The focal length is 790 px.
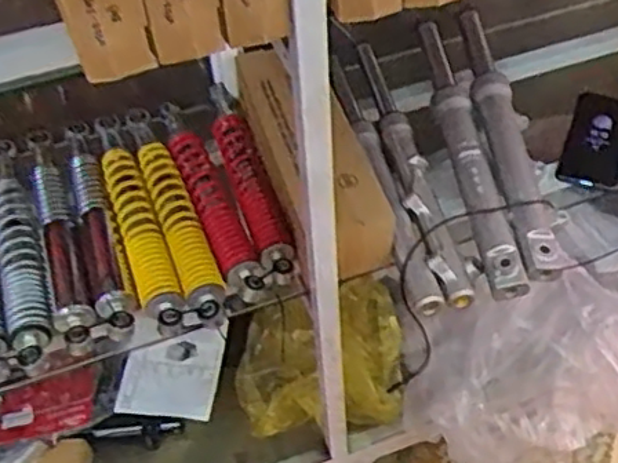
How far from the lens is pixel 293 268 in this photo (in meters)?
0.872

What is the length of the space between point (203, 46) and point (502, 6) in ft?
2.334

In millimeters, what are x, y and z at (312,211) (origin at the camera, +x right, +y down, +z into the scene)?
(3, -19, 764)

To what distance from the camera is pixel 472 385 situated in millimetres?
1115

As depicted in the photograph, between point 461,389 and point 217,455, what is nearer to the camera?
point 461,389

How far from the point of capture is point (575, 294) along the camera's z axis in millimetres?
1182

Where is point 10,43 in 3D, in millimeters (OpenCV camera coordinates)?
(-234, -148, 628)

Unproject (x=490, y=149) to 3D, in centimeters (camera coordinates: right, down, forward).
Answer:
(22.5, -10.2, 97.3)

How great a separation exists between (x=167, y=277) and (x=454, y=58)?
0.574 metres

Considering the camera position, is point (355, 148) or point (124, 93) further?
point (124, 93)

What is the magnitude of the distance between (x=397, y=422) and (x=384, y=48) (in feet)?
1.776

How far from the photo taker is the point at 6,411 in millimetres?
1125

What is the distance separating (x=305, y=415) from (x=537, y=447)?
12.73 inches

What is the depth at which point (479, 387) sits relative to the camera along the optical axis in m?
1.114

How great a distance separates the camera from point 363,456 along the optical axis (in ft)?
3.821

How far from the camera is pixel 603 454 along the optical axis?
4.007 feet

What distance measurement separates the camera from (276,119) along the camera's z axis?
946mm

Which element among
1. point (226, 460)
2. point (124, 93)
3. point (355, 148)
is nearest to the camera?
point (355, 148)

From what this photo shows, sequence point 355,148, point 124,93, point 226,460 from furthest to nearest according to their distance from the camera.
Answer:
point 226,460 > point 124,93 > point 355,148

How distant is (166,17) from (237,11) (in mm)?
51

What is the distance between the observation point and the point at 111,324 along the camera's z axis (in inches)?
33.29

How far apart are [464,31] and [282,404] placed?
0.608 metres

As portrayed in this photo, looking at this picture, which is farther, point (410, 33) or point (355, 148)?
point (410, 33)
